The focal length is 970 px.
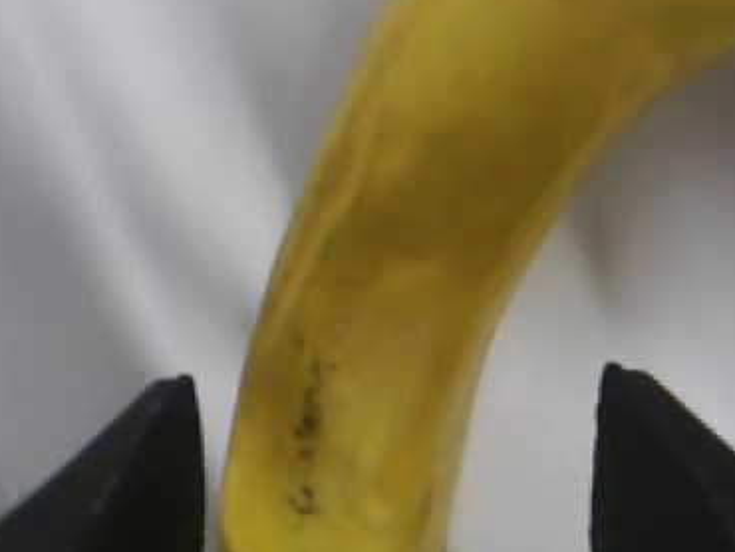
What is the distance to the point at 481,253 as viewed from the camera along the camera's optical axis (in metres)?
0.13

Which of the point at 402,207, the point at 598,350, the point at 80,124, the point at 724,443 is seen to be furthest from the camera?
the point at 80,124

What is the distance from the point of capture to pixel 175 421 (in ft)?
0.35

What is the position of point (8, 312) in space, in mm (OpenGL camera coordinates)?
(-79, -8, -219)

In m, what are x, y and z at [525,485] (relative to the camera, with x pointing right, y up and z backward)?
(0.027, -0.036, -0.168)

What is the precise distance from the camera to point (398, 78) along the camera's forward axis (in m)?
0.12

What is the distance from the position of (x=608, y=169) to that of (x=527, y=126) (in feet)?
0.11

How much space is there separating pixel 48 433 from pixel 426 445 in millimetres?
117

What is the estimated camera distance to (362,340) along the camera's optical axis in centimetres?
13.3

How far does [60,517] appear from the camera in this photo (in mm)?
87

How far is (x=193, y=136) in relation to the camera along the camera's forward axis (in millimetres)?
182

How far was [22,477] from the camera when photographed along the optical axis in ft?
0.76

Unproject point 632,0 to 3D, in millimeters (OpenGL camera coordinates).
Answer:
(30, 31, -107)

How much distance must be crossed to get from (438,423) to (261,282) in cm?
5.7

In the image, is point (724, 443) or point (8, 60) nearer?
point (724, 443)

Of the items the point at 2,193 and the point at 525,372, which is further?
the point at 2,193

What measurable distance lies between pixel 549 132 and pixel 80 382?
5.29 inches

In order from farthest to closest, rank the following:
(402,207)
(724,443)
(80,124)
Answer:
(80,124) > (402,207) > (724,443)

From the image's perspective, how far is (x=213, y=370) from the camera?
0.640 ft

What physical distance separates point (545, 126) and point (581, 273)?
0.138 ft

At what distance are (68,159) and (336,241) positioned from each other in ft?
0.29

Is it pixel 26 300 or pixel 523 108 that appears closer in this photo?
pixel 523 108

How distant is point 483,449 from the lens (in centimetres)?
17.0
